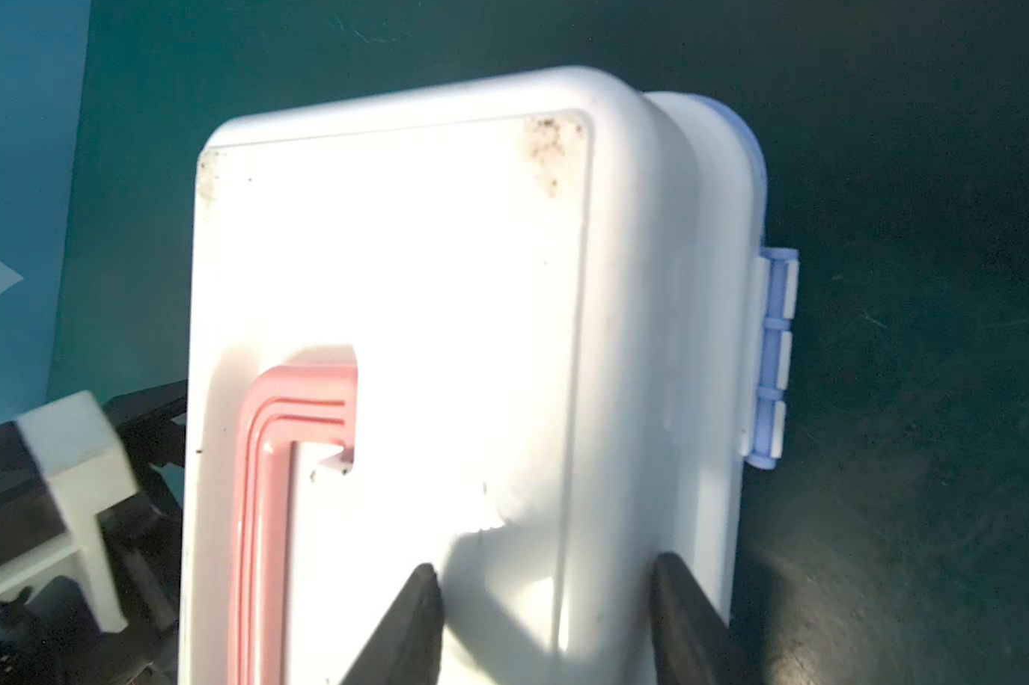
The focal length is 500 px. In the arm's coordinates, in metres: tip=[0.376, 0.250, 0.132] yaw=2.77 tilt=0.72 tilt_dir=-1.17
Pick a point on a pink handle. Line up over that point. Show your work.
Pink handle: at (300, 405)
Spot straight below the gripper: (526, 600)
Gap right in the image ≈ -0.056 m
Gap up in the image ≈ 0.032 m
Image right, in the arm's axes = (cos(yaw), sin(yaw)) = (cos(2.77), sin(2.77)) = (-0.932, 0.363)
Image up, in the arm's axes = (-sin(yaw), cos(yaw)) = (-0.363, -0.932)
Move = gap right * image right + gap up * image up = -0.056 * (-0.932, 0.363) + 0.032 * (-0.363, -0.932) = (0.041, -0.050) m
New position = tip + move = (0.376, 0.250) + (0.041, -0.050) = (0.417, 0.200) m
Length of the move = sqrt(0.041^2 + (-0.050)^2) = 0.065 m
Lined up before moving (within 0.02 m)? 0.065 >= 0.02, so no
